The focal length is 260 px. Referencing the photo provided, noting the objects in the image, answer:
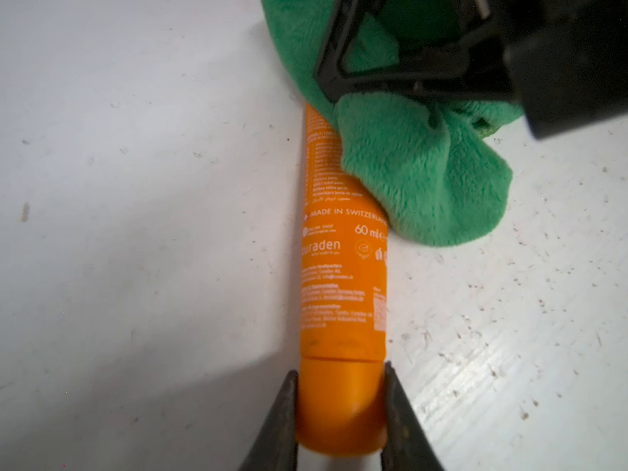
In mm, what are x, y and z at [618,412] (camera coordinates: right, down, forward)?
(121, 66, 96)

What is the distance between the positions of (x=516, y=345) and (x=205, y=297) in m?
0.127

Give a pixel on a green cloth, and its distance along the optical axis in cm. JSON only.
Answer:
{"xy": [416, 171], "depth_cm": 9.2}

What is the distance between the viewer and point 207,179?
0.394 feet

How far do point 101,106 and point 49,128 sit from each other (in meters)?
0.022

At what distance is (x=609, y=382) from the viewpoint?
3.87 inches

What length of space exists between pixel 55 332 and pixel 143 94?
0.101 metres

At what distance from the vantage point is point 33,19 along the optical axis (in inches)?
5.65

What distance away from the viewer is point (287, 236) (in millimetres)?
114

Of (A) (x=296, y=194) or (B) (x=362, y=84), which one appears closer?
(B) (x=362, y=84)

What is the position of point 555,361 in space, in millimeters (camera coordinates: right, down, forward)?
(99, 48, 100)

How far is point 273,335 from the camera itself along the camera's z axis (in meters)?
0.104

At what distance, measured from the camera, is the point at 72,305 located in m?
0.106

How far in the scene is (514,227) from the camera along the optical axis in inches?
4.53

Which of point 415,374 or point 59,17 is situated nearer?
point 415,374

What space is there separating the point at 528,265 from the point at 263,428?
0.398ft

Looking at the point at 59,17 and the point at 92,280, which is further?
the point at 59,17

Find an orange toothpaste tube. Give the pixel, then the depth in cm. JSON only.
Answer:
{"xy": [343, 265], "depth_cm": 9.1}

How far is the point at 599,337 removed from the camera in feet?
0.337
